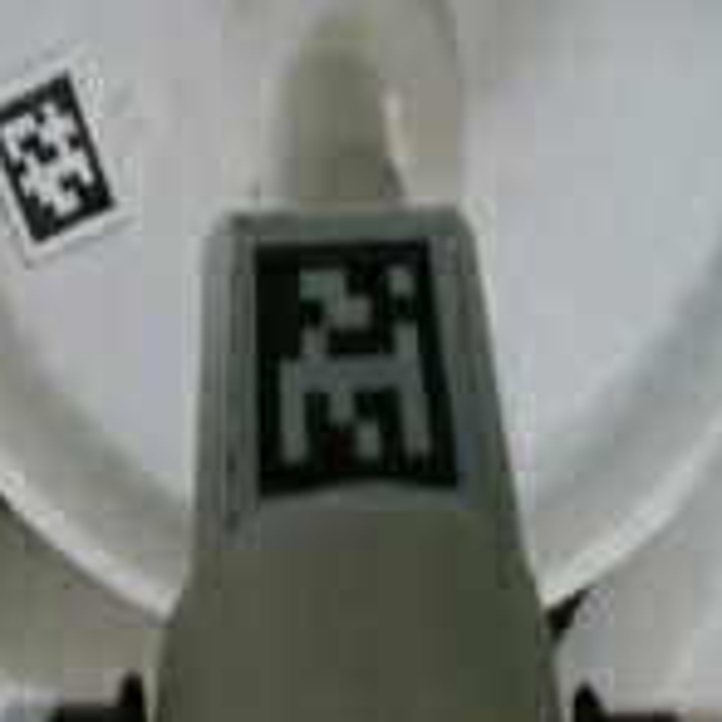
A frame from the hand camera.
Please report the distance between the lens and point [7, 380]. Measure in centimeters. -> 17.4 cm.
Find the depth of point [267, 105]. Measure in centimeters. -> 10.5 cm.
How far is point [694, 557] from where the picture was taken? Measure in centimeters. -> 18.3 cm.
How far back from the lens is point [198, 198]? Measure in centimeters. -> 16.2 cm.
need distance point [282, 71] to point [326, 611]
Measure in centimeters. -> 4.9 cm.
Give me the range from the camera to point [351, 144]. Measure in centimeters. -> 9.7 cm.
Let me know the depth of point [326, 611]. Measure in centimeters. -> 7.0 cm.
